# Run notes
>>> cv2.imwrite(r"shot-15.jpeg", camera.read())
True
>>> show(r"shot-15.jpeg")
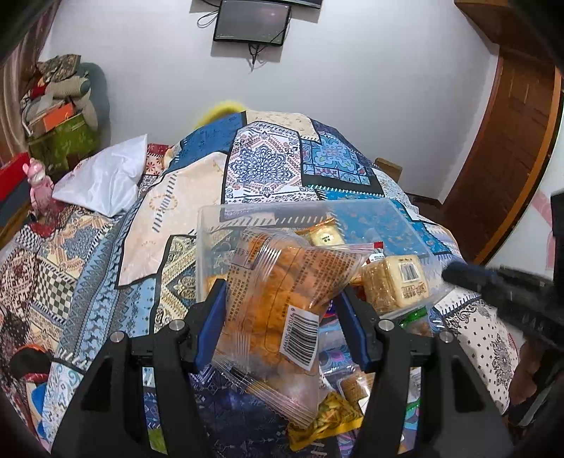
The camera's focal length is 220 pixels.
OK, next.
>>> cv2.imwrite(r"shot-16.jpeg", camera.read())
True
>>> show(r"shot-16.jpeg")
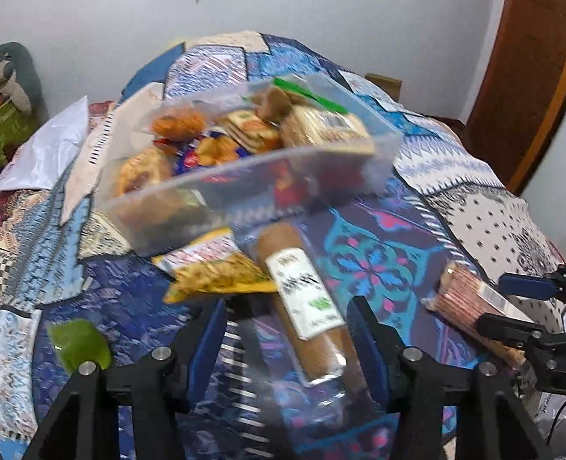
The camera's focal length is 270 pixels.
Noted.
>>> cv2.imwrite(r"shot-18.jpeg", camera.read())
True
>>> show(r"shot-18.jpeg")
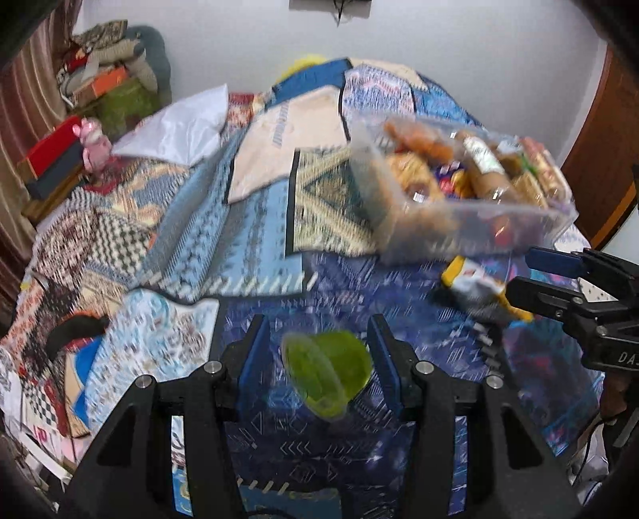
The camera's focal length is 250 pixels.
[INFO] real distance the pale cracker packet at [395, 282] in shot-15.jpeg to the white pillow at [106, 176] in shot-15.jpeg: 33.6 in
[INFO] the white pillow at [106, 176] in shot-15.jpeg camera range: 22.0 in
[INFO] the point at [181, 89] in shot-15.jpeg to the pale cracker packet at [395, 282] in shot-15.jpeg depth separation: 33.3 in
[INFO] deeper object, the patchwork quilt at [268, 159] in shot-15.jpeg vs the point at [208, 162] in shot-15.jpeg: The patchwork quilt at [268, 159] in shot-15.jpeg
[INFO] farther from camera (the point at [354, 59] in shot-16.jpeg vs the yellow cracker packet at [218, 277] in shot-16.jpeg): The point at [354, 59] in shot-16.jpeg
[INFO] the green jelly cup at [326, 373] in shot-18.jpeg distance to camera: 4.3 in
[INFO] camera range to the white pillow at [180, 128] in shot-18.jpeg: 23.6 in
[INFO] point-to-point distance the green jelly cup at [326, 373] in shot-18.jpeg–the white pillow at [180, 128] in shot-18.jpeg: 31.8 in
